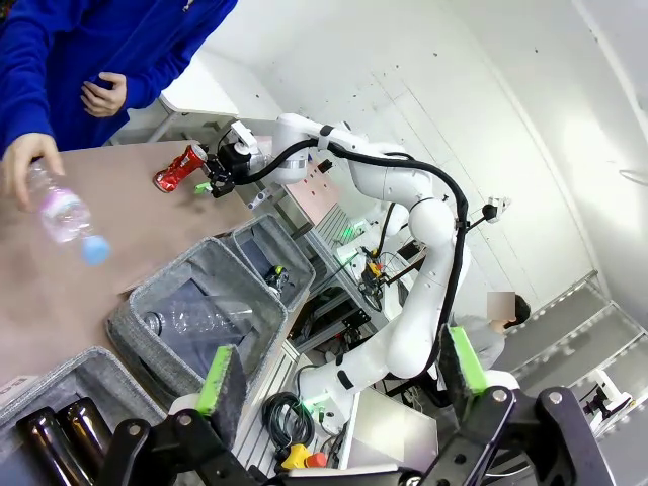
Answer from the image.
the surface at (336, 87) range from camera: 304 centimetres
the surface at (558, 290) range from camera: 302 centimetres
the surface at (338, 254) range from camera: 204 centimetres
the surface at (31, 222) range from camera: 42 centimetres
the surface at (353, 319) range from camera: 208 centimetres
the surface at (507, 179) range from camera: 287 centimetres
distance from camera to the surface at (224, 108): 143 centimetres
